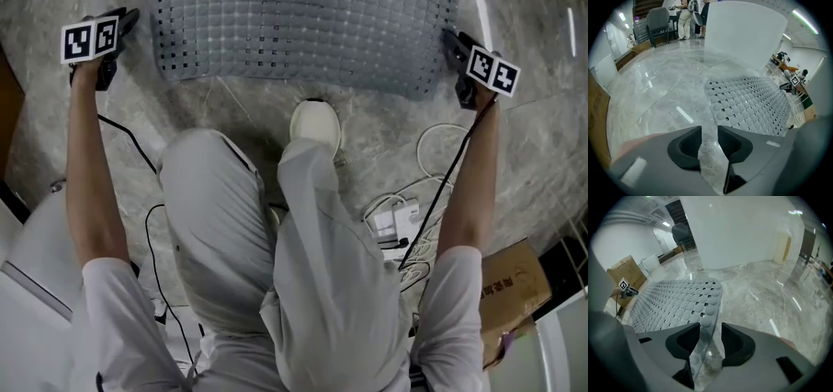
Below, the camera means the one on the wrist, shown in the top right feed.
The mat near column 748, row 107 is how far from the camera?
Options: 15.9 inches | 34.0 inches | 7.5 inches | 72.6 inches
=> 7.5 inches
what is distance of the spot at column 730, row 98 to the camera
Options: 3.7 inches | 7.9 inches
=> 7.9 inches
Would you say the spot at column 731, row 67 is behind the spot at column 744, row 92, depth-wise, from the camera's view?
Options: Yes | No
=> Yes
